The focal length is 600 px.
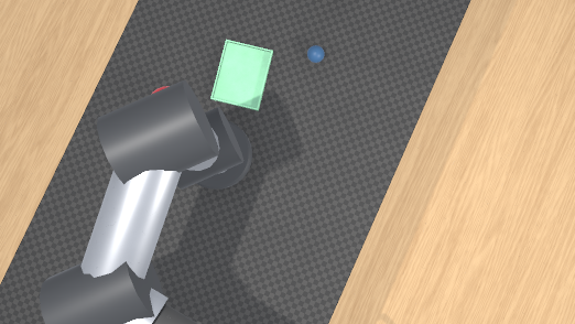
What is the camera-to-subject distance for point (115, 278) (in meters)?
0.760

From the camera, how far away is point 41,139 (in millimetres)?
2060

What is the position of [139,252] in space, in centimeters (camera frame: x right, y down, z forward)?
(-18.7, 11.5, 77.4)

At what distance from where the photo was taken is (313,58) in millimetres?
1208

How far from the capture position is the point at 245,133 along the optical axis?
120.6cm

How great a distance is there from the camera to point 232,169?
3.932ft

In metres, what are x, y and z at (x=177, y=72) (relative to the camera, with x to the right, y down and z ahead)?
(-0.227, -0.187, 1.252)

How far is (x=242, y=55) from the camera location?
1.243 m

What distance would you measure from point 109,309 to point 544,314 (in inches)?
63.57

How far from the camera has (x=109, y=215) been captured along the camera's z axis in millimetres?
764

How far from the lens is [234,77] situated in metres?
1.241

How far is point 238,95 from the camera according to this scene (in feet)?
4.064

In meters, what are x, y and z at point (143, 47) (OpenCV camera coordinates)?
(-0.298, -0.238, 1.259)

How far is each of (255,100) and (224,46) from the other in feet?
0.419
